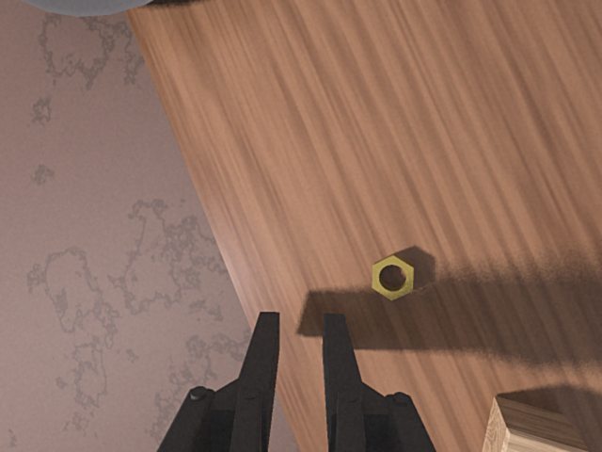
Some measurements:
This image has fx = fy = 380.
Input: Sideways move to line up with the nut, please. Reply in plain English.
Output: Probably 0.036 m to the right.
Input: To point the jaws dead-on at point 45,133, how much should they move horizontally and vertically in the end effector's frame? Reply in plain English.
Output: Approximately 0.144 m to the left and 0.080 m up.
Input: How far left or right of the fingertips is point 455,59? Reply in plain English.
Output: I'd say 0.060 m to the right.
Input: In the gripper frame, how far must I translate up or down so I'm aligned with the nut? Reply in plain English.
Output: Estimate: 0.022 m up.
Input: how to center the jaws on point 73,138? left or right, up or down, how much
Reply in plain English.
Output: Roughly 0.125 m to the left and 0.077 m up.
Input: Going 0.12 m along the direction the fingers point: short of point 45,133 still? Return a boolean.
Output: False
